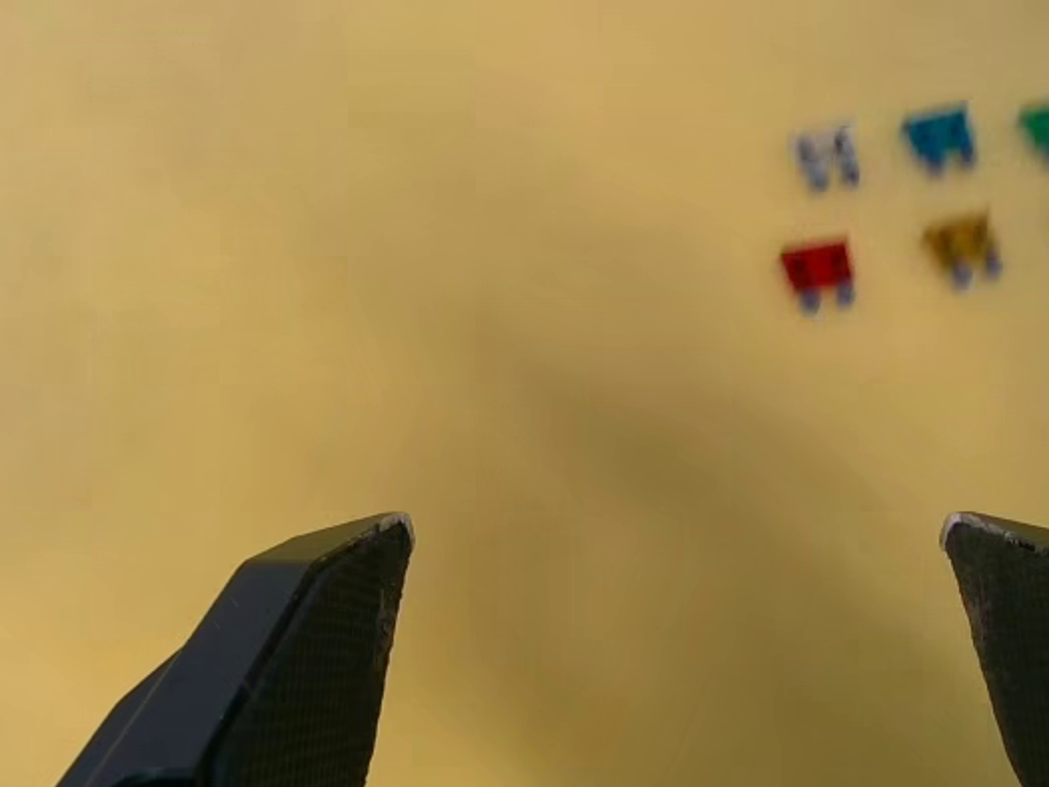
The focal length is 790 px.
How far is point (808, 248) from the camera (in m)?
0.209
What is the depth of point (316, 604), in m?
0.072
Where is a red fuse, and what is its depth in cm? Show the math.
Pixel: (818, 268)
Endpoints: (789, 281), (852, 269)
Apparent size = sqrt((852 - 789)^2 + (281 - 269)^2) = 64 px
True size ≈ 1.7 cm
Depth = focal length * true size / apparent size = 790 * 1.7 / 64 = 21.0 cm
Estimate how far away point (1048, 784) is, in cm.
8.1
